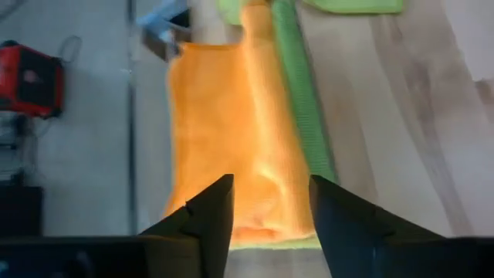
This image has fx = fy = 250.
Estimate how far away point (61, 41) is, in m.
2.252
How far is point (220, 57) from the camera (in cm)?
26.3
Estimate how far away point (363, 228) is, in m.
0.063
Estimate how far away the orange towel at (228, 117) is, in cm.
24.9
